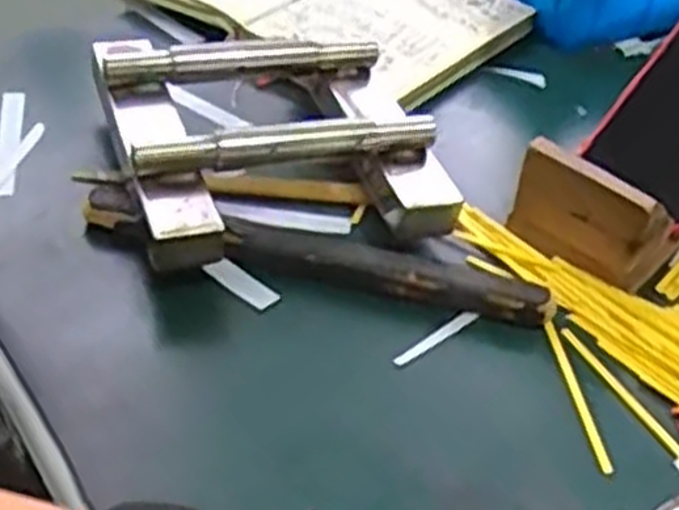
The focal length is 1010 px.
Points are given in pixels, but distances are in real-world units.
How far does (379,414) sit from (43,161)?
10.51 inches

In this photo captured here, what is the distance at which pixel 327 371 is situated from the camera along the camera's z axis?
522 millimetres

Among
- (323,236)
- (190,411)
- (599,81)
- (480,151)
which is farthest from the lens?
(599,81)

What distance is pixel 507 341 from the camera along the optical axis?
1.772 feet

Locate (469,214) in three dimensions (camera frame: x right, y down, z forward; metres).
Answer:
(0.078, -0.025, 0.608)

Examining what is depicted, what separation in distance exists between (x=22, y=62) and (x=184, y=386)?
29.5 centimetres

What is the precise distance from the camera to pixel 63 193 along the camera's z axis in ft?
1.956

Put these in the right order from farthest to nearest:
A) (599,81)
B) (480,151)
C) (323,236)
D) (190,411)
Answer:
(599,81), (480,151), (323,236), (190,411)

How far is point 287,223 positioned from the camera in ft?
1.927

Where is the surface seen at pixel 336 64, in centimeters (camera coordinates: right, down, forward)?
(-0.2, -12.4, 65.2)

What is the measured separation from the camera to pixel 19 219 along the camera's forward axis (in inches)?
22.59

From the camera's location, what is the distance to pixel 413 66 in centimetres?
71.7

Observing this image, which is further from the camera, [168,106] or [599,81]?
[599,81]

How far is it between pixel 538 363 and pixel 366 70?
0.781ft

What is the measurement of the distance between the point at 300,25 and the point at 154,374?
0.321 metres

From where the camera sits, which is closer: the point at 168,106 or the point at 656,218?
the point at 656,218

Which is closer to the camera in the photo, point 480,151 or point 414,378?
point 414,378

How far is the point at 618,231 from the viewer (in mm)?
557

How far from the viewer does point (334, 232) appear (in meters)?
0.586

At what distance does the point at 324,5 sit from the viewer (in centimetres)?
75.9

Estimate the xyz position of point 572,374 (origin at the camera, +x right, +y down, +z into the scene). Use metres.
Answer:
(0.121, 0.062, 0.531)

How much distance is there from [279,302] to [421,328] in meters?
0.077

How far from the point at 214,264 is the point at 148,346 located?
0.183 feet
